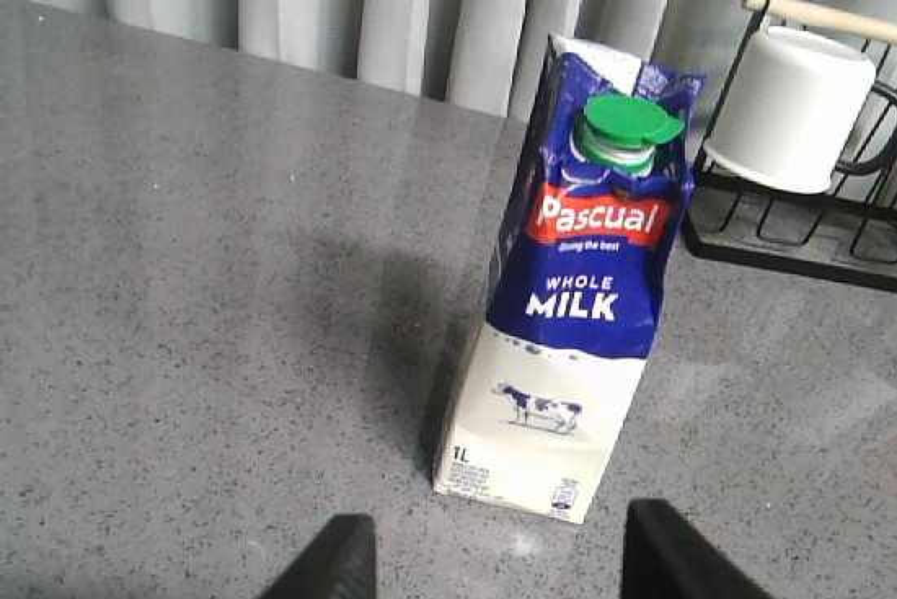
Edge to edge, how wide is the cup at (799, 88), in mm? roughly 129 mm
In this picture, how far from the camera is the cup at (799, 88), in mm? roughly 531 mm
